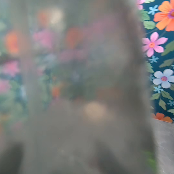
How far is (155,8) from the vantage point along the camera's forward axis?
19.93 inches

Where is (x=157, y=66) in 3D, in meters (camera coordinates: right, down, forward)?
(0.316, -0.089, 0.586)

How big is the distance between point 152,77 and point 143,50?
0.446 ft

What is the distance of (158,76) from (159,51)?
109mm

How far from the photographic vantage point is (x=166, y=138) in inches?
21.00

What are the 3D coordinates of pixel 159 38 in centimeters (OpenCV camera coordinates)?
(29.9, -19.8, 54.1)

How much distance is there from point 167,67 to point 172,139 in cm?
28.3

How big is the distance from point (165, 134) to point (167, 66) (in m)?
0.277

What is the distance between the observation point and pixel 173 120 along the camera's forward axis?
0.648m

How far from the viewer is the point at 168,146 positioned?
0.503 meters

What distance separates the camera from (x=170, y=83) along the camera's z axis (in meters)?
0.595

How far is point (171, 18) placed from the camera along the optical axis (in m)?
0.504

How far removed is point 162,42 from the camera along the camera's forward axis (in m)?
0.544

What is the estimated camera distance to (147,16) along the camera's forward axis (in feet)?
1.712

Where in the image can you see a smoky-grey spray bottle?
(30, 87)
